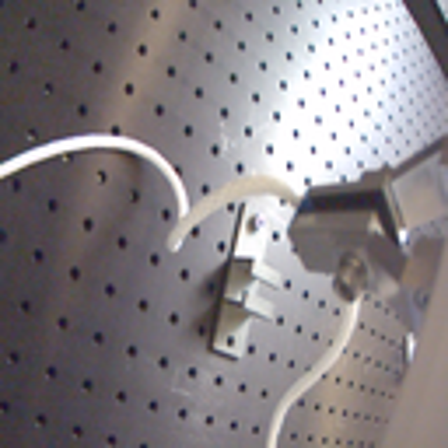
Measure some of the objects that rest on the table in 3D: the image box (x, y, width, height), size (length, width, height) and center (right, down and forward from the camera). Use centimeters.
- silver metal bracket: [214, 203, 70, 157]; [8.8, 3.1, 2.9]; [2.0, 3.4, 27.5] cm

